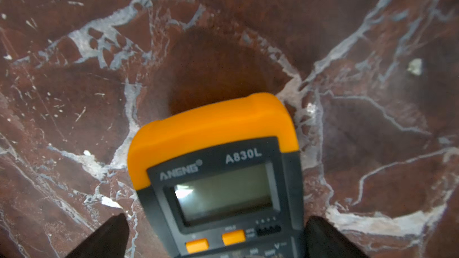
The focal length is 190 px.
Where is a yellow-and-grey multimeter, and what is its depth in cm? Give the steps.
Pixel: (214, 160)
Edges: (146, 215), (301, 178)
Apparent size = sqrt((301 - 146)^2 + (215 - 178)^2) = 159 px
Physical size ≈ 6.8 cm
Depth = focal length * physical size / apparent size = 190 * 6.8 / 159 = 8.1 cm
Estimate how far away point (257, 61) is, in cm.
9.2
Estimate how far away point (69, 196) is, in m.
0.151
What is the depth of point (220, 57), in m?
0.093
